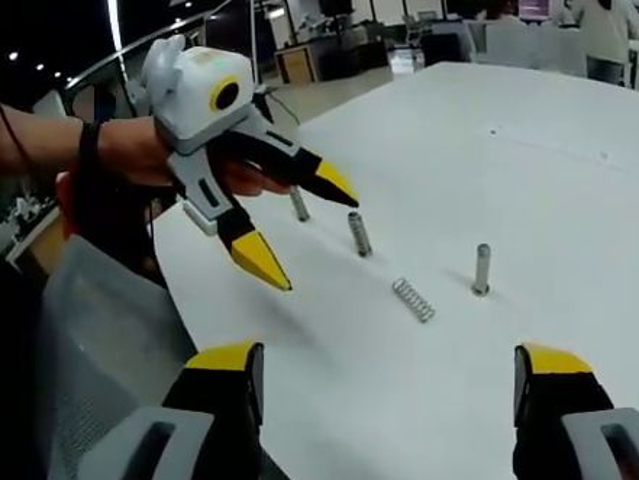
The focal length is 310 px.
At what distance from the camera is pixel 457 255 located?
306 mm

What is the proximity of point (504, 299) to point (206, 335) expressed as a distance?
0.325 metres

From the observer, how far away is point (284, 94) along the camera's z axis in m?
4.938

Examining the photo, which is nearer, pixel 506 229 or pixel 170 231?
pixel 506 229

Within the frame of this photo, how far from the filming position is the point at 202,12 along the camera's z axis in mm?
4835

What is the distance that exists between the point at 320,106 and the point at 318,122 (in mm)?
3234

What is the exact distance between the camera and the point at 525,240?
28.5cm

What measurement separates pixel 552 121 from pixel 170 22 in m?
7.080

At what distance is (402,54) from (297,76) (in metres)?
1.991

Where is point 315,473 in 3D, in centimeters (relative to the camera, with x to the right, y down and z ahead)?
(-1.5, 18.3, 19.1)

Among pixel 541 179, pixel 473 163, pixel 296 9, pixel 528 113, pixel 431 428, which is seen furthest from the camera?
pixel 296 9

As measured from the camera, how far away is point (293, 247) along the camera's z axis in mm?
406

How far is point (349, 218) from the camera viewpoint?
320 millimetres

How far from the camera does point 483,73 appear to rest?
805 millimetres

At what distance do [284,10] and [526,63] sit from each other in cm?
613.8

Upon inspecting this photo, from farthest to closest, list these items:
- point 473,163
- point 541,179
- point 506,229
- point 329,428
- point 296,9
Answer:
point 296,9 > point 473,163 > point 541,179 > point 506,229 > point 329,428

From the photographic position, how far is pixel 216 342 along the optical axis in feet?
1.060

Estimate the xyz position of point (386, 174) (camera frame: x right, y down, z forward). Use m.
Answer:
(0.105, -0.104, 0.473)

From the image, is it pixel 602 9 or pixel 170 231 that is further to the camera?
pixel 602 9

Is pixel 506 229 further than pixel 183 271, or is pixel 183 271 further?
pixel 183 271

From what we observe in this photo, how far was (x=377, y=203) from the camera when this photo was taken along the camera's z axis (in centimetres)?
42.0

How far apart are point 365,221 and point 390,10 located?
21.134ft

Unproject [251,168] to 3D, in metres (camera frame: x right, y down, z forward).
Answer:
(-0.063, -0.062, 0.268)
